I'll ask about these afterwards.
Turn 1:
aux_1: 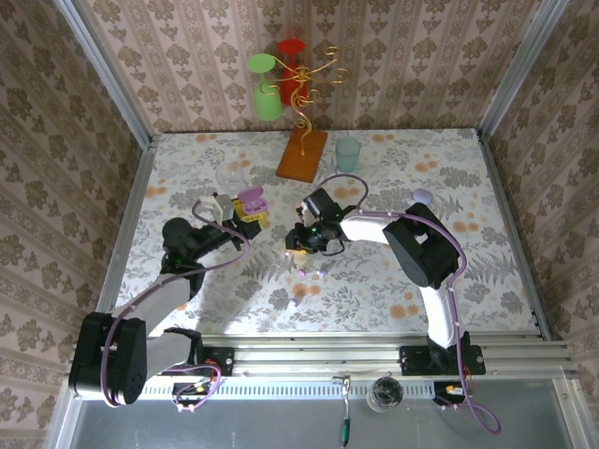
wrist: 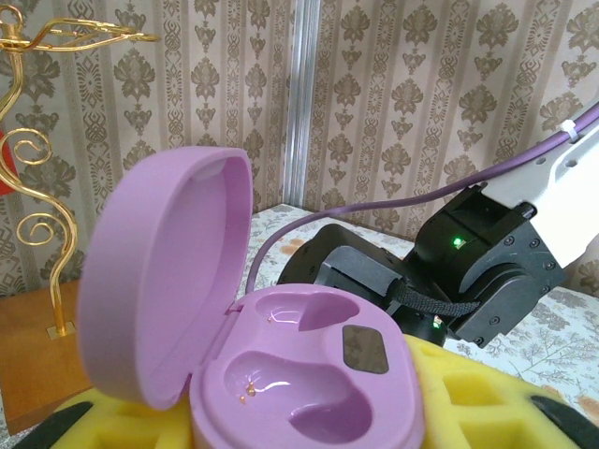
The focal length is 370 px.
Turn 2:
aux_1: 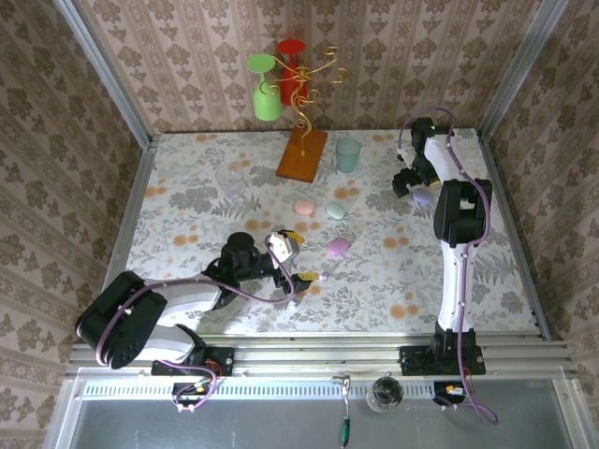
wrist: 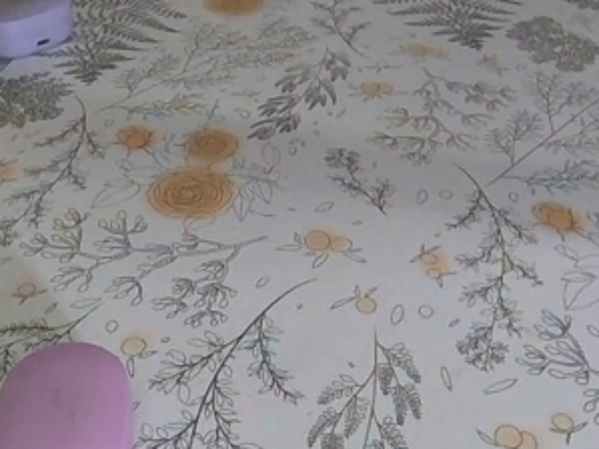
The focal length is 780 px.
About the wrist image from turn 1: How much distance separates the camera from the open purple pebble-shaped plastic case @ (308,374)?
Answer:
Roughly 0.065 meters.
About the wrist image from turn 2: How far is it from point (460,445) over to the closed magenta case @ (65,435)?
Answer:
The distance is about 0.125 meters.
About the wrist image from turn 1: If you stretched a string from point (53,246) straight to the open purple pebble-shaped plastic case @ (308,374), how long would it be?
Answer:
My estimate is 0.570 meters.
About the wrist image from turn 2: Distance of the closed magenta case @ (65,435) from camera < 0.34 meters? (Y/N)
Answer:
Y.
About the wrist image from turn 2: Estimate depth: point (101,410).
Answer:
That's 0.223 meters.
